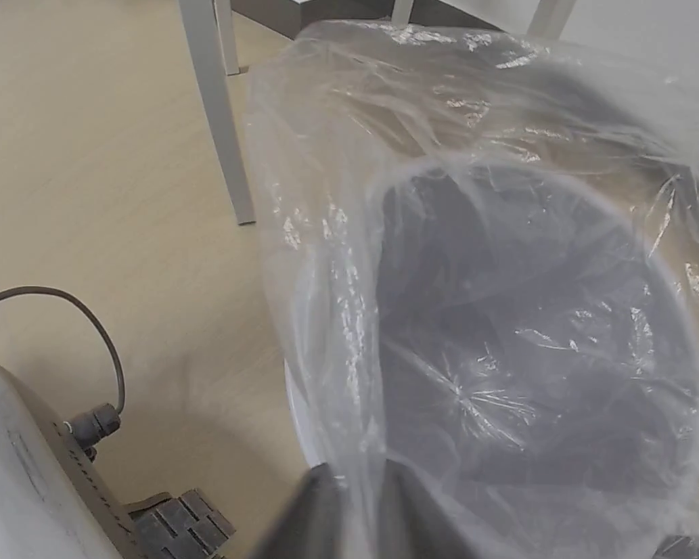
How far is the spot at pixel (45, 416) from me, looking through this camera?
Options: 14.6 centimetres | 29.8 centimetres
Answer: 14.6 centimetres
What's the camera depth reading for the spot at pixel (100, 122)?
Options: 24.3 centimetres | 114.2 centimetres | 52.7 centimetres | 247.2 centimetres
Answer: 52.7 centimetres
More than 40 centimetres between the camera and the spot at pixel (84, 65)?
Options: Yes | No
Answer: Yes
please estimate depth for the spot at pixel (193, 409)
Options: 33.6 centimetres | 18.8 centimetres
Answer: 33.6 centimetres
